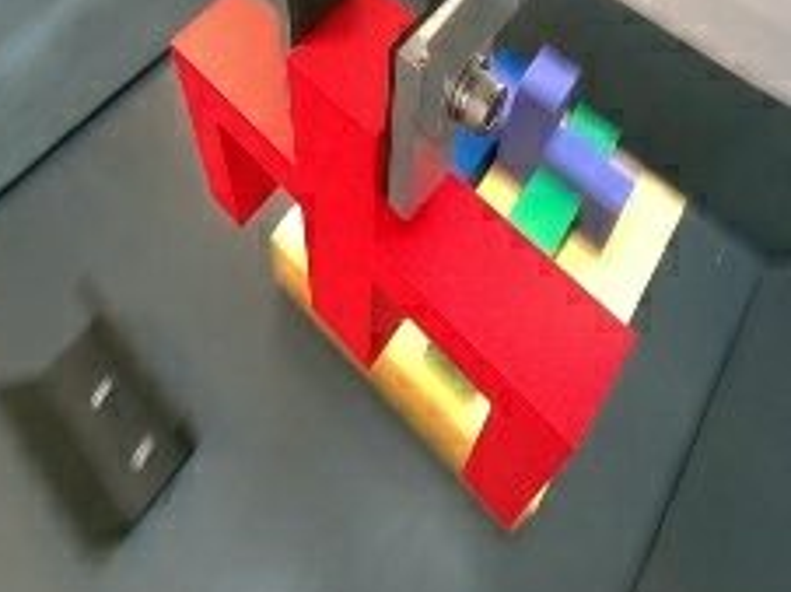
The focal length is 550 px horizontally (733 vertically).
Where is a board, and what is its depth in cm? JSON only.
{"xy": [446, 390], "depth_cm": 36.5}
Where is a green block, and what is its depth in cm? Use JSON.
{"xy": [547, 211], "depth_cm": 39.1}
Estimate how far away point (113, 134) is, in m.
0.523
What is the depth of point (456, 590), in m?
0.366
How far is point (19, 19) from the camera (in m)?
0.495
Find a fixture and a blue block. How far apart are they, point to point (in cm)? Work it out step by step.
Fixture: at (106, 418), depth ≈ 40.3 cm
Blue block: at (551, 99), depth ≈ 37.1 cm
Offset in the image plane ≈ 36.0 cm
Depth offset = 40.3 − 37.1 = 3.2 cm
Total distance = √(offset in the image plane² + depth offset²) = √(36.0² + 3.2²) = 36.1 cm
